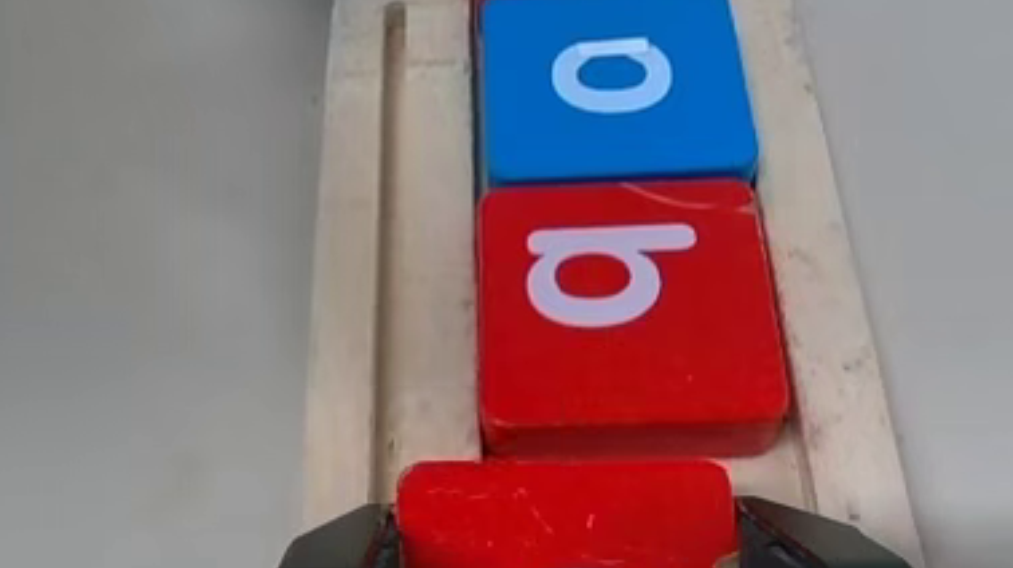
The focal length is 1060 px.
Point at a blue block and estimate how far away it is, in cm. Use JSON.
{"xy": [609, 81], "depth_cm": 12.5}
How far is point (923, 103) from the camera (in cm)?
13.4
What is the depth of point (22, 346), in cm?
12.6
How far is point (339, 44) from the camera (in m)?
0.139
